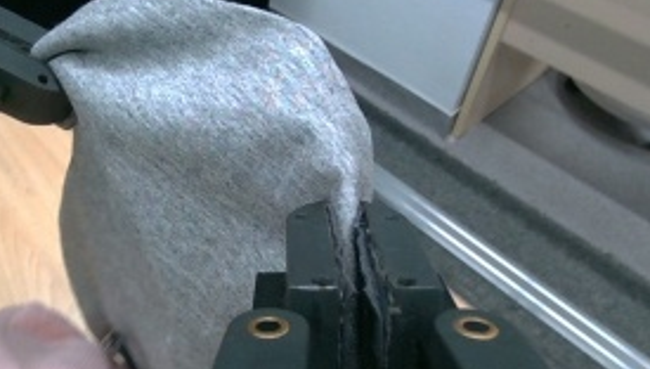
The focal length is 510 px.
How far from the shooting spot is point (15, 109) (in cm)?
15.5

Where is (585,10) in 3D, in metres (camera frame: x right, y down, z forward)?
(0.565, -0.377, 1.165)

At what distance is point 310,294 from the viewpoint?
0.255 feet

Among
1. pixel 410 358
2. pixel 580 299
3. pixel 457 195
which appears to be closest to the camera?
pixel 410 358

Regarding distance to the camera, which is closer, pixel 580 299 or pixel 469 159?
pixel 580 299

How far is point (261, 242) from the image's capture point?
0.410ft

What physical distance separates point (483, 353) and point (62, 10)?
160.5 cm

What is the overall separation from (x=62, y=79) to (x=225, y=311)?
84 millimetres

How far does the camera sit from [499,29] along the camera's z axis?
130.7cm

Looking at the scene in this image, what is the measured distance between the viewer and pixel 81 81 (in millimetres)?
139

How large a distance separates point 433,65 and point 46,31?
54.73 inches

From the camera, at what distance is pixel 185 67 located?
5.14 inches

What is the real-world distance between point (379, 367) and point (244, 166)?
0.183 ft

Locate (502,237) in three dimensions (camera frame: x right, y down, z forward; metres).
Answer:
(0.436, 0.133, 1.282)

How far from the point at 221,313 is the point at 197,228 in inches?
0.96

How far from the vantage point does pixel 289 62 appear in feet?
0.386

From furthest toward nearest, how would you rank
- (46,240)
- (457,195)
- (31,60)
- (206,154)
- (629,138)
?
(629,138) > (457,195) > (46,240) > (31,60) > (206,154)

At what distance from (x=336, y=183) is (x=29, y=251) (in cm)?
38.6

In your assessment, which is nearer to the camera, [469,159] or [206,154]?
[206,154]

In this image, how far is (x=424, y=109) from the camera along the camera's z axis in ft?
5.071

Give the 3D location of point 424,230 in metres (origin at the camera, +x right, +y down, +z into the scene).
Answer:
(0.243, 0.115, 1.271)

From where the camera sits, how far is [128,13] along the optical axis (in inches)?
5.12

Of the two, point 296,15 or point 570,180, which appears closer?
point 570,180
